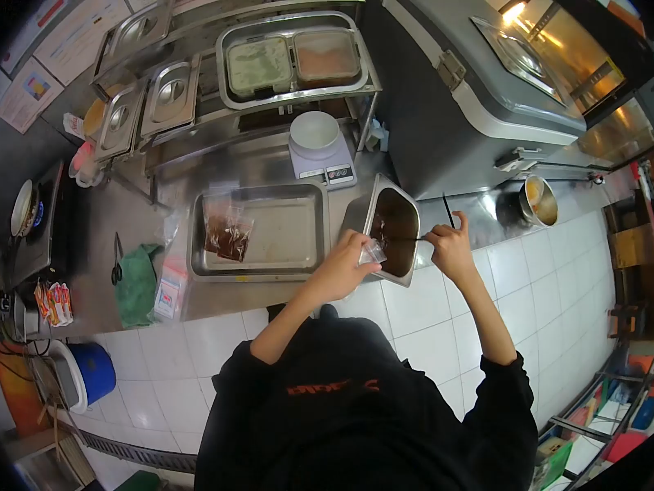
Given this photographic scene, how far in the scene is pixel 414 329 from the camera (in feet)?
4.369

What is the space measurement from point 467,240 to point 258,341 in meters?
0.367

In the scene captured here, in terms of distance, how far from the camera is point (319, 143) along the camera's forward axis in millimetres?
551

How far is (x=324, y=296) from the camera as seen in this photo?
32.3 cm

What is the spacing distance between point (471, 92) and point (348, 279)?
0.299 m

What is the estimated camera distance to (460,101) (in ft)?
0.864

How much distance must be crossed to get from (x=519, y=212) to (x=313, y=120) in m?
0.683

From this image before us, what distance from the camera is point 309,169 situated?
22.16 inches

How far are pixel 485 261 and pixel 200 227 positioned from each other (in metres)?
1.667

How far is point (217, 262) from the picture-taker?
53.3cm

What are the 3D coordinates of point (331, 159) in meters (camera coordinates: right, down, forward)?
(0.008, -0.201, 0.567)

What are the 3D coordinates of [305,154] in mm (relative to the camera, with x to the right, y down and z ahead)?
(-52, -213, 565)

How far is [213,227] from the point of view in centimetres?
52.5

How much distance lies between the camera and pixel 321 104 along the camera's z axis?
0.596 meters

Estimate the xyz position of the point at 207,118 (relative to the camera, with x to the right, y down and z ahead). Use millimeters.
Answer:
(-214, -225, 369)

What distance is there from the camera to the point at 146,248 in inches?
20.35

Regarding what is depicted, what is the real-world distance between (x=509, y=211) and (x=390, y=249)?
46.3 cm
